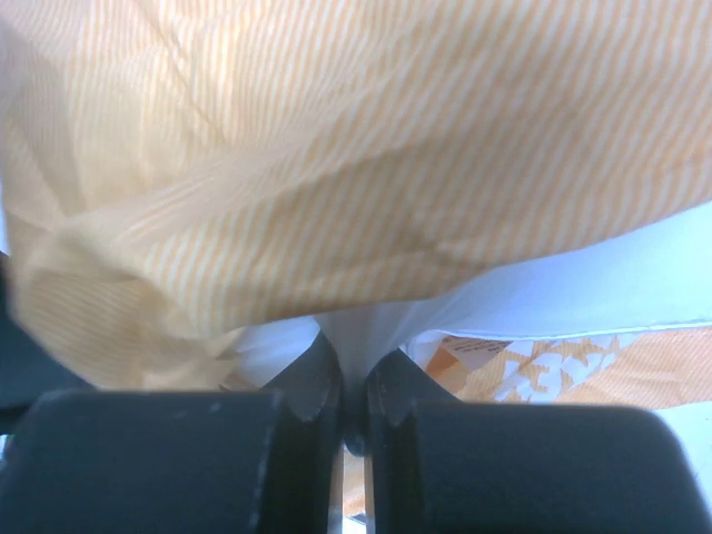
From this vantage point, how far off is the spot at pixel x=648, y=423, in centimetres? Approx. 3.3 cm.
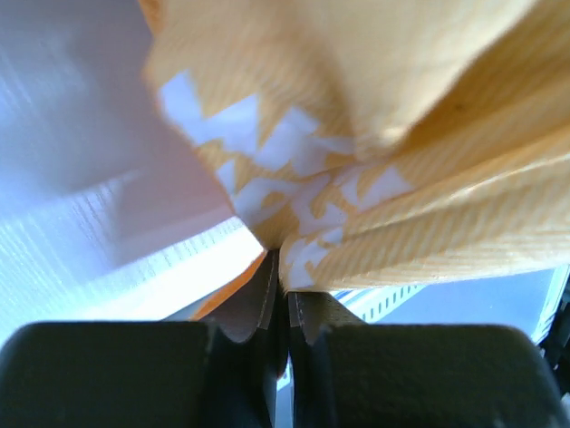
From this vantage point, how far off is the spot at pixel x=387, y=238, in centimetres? Approx. 8.9 cm.
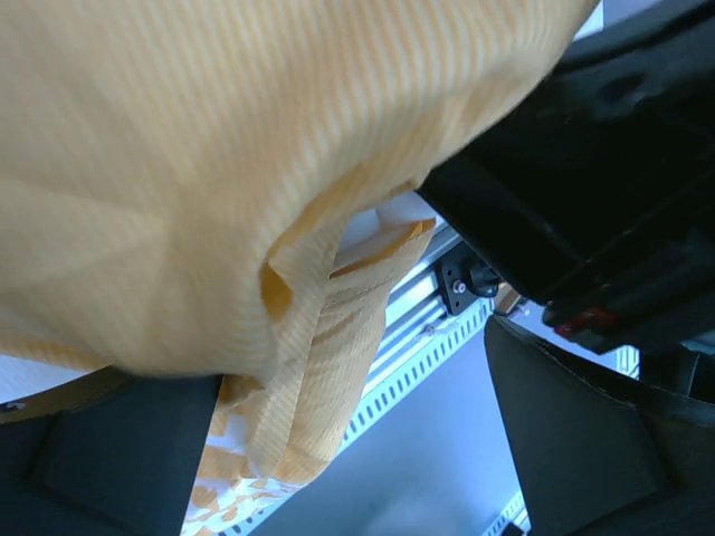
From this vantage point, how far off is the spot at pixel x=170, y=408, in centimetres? Approx. 10.4 cm.
